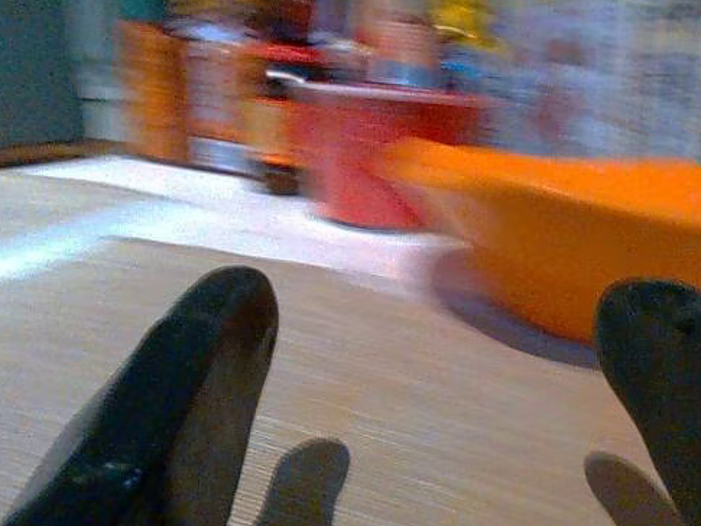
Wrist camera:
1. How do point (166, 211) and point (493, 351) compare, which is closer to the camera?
Point (493, 351).
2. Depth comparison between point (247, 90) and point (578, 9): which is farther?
Point (247, 90).
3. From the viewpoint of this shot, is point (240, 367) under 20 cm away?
Yes.
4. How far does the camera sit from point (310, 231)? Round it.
Roughly 34 cm.
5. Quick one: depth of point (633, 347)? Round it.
Roughly 9 cm.
